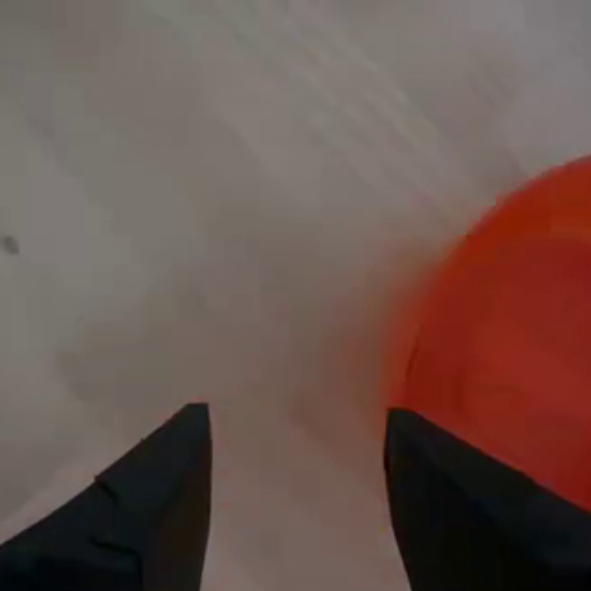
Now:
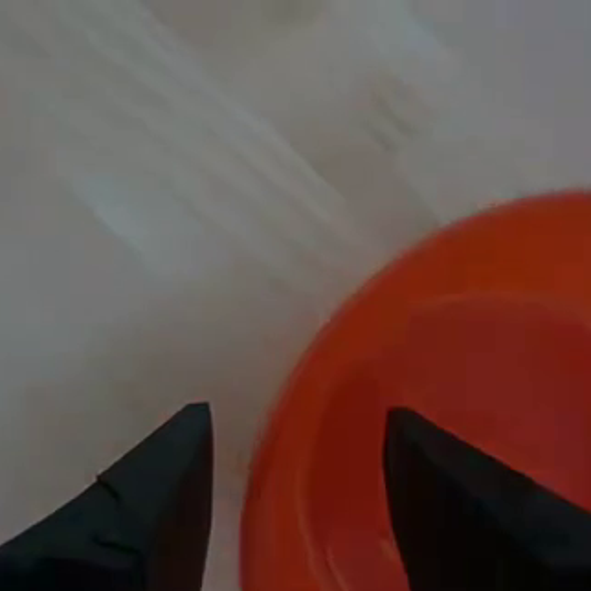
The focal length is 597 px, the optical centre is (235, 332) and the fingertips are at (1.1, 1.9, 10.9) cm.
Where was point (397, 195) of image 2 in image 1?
[492, 144]
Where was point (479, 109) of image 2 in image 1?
[564, 77]
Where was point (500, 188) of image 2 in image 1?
[578, 143]
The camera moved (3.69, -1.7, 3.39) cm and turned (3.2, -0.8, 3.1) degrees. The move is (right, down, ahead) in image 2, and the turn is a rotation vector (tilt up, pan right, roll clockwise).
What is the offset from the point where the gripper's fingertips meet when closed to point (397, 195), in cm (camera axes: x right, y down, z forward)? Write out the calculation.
Match in image 1: (492, 144)
Lens distortion: small
With the camera's turn undone = (492, 144) rotated by (-3.2, 0.8, -3.1) degrees = (488, 165)
Parallax in x = 488 − 397 = 91 px
Pixels from centre = 488 − 235 = 253 px
Depth = (focal length × move right − pixels from centre × move ahead) ÷ parallax = (597 × 3.69 − 253 × 3.39) ÷ 91 = (2202.93 − 857.67) ÷ 91 = 1345.26 ÷ 91 = 14.8 cm
Right of the camera = (x − centre x) × depth ÷ focal length = (397 − 235) × 14.8 ÷ 597 = 4.0 cm
Down from the camera = (y − centre y) × depth ÷ focal length = (195 − 332) × 14.8 ÷ 597 = -3.4 cm
Offset = (right, down, depth) − fingertips = (4.0, -3.4, 14.8) − (1.1, 1.9, 10.9) = (2.9, -5.3, 3.9) cm
If I closed now, would that point be between the fingertips? no
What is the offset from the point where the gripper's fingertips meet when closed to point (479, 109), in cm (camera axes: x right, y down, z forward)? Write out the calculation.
Match in image 1: (564, 77)
Lens distortion: small
With the camera's turn undone = (564, 77) rotated by (-3.2, 0.8, -3.1) degrees = (554, 97)
Parallax in x = 554 − 479 = 75 px
Pixels from centre = 554 − 235 = 319 px
Depth = (focal length × move right − pixels from centre × move ahead) ÷ parallax = (597 × 3.69 − 319 × 3.39) ÷ 75 = (2202.93 − 1081.41) ÷ 75 = 1121.52 ÷ 75 = 15.0 cm
Right of the camera = (x − centre x) × depth ÷ focal length = (479 − 235) × 15.0 ÷ 597 = 6.1 cm
Down from the camera = (y − centre y) × depth ÷ focal length = (109 − 332) × 15.0 ÷ 597 = -5.6 cm
Offset = (right, down, depth) − fingertips = (6.1, -5.6, 15.0) − (1.1, 1.9, 10.9) = (5.0, -7.5, 4.1) cm
If I closed now, would that point be between the fingertips? no
